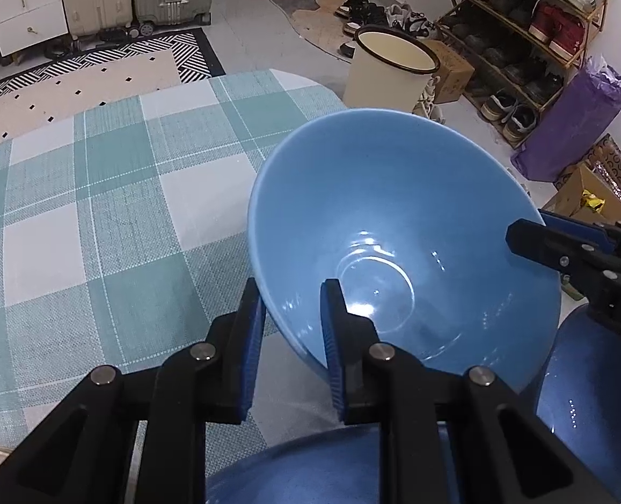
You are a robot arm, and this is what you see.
Q: Which one's nearer, pixel (x=228, y=25) or pixel (x=315, y=419)?
A: Pixel (x=315, y=419)
Q: For this image, determine the depth of pixel (x=481, y=37).
A: Roughly 50.2 inches
Q: Estimate depth: pixel (x=197, y=96).
A: Roughly 13.6 inches
Q: Distance of pixel (x=59, y=27) relative to pixel (x=228, y=25)?
A: Roughly 37.5 inches
Q: Which is farther from the spot the photo was taken from, pixel (x=171, y=384) or pixel (x=400, y=196)?
A: Pixel (x=400, y=196)
Q: the depth at pixel (x=59, y=27)?
A: Roughly 37.9 inches
